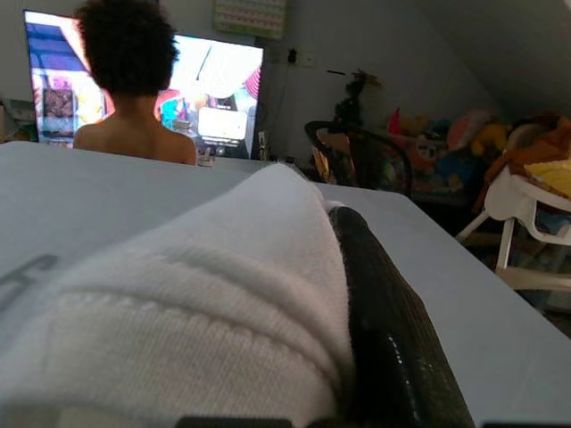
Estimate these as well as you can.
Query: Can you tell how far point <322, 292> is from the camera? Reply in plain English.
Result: Point <322, 292> appears at a camera distance of 6.0 centimeters.
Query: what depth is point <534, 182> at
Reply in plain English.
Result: In this image, the depth of point <534, 182> is roughly 139.9 centimeters.
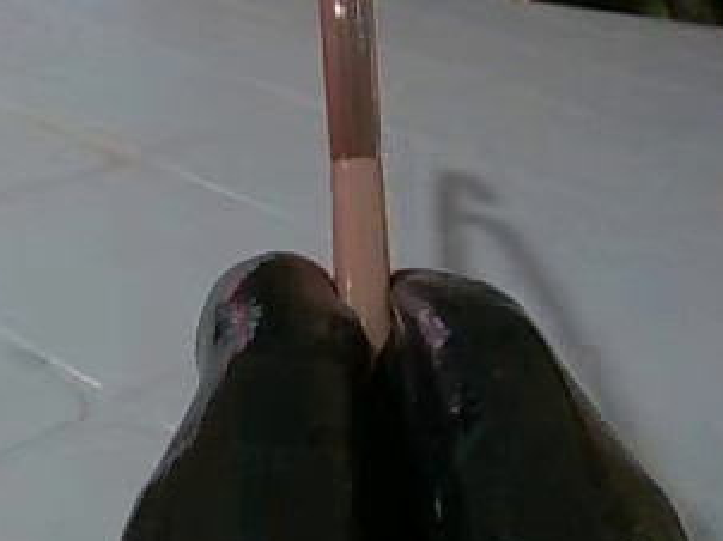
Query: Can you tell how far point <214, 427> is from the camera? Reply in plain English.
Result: Point <214, 427> appears at a camera distance of 6.7 centimeters.
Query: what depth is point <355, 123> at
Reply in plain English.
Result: In this image, the depth of point <355, 123> is roughly 10.2 centimeters.
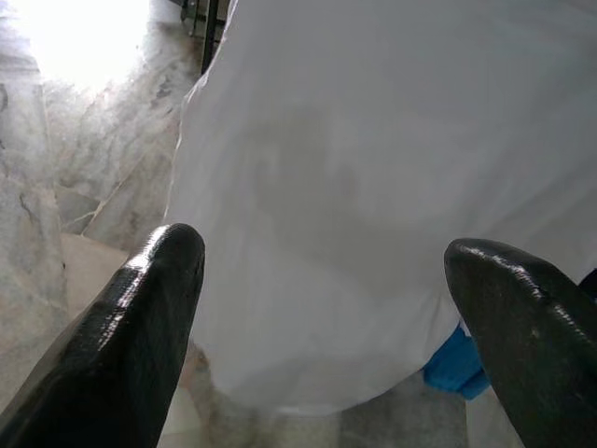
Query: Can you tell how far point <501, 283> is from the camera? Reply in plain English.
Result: Point <501, 283> appears at a camera distance of 8.0 centimeters.
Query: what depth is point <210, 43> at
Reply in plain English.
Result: In this image, the depth of point <210, 43> is roughly 78.8 centimeters.
